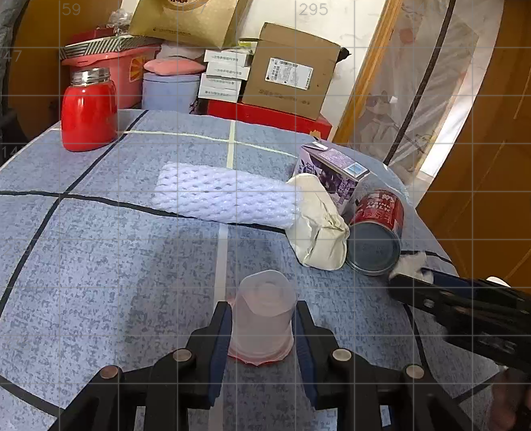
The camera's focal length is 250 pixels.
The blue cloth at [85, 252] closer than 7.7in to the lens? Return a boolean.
true
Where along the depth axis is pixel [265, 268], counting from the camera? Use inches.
6.8in
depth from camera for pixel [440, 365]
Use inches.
5.3in
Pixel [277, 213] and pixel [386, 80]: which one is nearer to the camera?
pixel [277, 213]
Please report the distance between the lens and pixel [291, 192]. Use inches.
7.2in
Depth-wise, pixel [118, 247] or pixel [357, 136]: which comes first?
pixel [118, 247]
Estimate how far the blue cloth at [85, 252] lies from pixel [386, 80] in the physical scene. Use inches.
52.5in
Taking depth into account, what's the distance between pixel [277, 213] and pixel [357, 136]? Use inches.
47.6in
